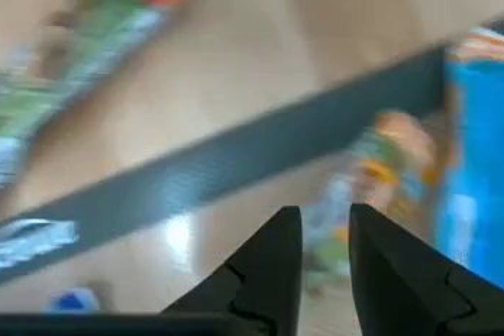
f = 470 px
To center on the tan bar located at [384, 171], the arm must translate right.
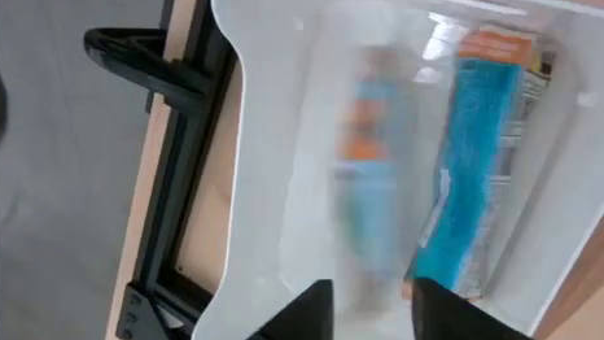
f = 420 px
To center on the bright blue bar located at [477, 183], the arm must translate right.
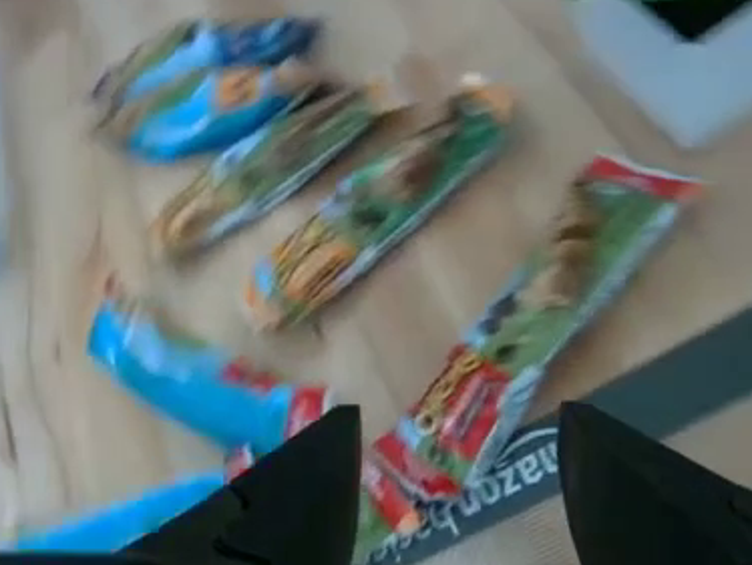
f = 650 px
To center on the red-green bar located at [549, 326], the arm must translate right.
